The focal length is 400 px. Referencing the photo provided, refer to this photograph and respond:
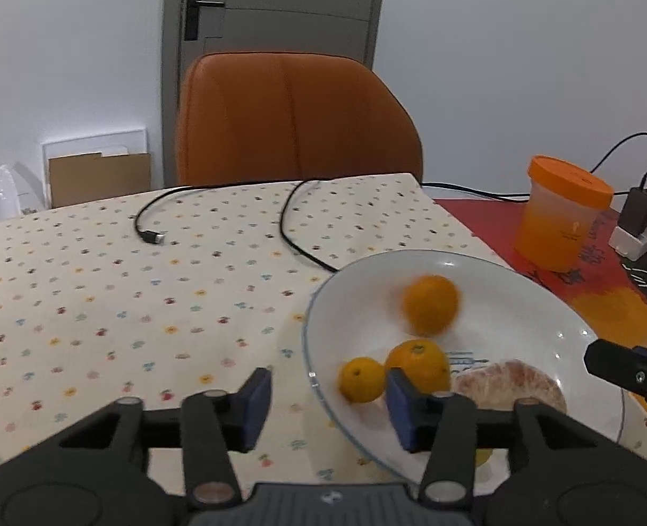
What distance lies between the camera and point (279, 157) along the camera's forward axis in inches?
24.66

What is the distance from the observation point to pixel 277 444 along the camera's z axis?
190mm

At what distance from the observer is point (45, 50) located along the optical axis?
1.086m

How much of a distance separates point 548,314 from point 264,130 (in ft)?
1.596

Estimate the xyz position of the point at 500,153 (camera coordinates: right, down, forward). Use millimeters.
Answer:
(499, -316, 1018)

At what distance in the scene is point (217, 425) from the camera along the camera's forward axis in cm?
8.2

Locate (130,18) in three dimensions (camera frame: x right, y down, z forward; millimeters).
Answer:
(-736, -945, 1170)

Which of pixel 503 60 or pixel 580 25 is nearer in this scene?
pixel 580 25

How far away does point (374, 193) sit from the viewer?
0.481 meters

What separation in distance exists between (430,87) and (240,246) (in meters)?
1.188

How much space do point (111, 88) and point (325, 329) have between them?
154.4 centimetres

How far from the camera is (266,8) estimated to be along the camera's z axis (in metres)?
1.327

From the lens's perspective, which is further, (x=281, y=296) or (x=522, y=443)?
(x=281, y=296)

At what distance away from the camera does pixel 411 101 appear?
1.388m

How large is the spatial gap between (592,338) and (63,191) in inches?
67.23

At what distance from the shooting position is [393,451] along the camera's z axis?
0.174 m

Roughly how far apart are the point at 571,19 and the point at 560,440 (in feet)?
3.331

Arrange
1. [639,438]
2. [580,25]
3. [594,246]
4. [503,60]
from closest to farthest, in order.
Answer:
[639,438] → [594,246] → [580,25] → [503,60]

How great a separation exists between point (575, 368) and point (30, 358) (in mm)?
376

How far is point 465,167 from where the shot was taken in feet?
3.837

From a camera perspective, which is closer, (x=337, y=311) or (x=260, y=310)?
(x=337, y=311)

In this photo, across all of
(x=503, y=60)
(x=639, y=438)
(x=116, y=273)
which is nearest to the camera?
(x=639, y=438)

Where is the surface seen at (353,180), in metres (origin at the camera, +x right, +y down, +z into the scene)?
(0.038, -0.106, 0.502)
